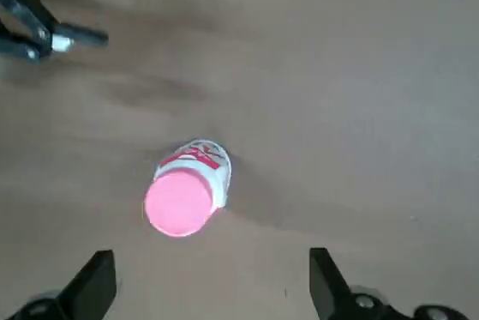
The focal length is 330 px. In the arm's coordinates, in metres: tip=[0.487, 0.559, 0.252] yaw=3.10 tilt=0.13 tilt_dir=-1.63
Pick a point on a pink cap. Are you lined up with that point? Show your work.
Pink cap: at (179, 201)
Spot straight below the gripper: (226, 184)
Offset right in the image ≈ -0.022 m
Offset up in the image ≈ 0.018 m (as if seen from straight overhead; perspective puts the point's pixel below the landing spot)
Image right, in the arm's axes = (cos(yaw), sin(yaw)) = (cos(3.10), sin(3.10)) = (-0.999, 0.042)
Image up, in the arm's axes = (-sin(yaw), cos(yaw)) = (-0.042, -0.999)
Move = offset right × image right + offset up × image up = -0.022 × (-0.999, 0.042) + 0.018 × (-0.042, -0.999) = (0.021, -0.019) m
Target = tip + move = (0.487, 0.559) + (0.021, -0.019) = (0.508, 0.540) m
Length of the move = √(0.021² + (-0.019)²) = 0.028 m
Lined up (within 0.02 m)? 0.028 ≥ 0.02, so no
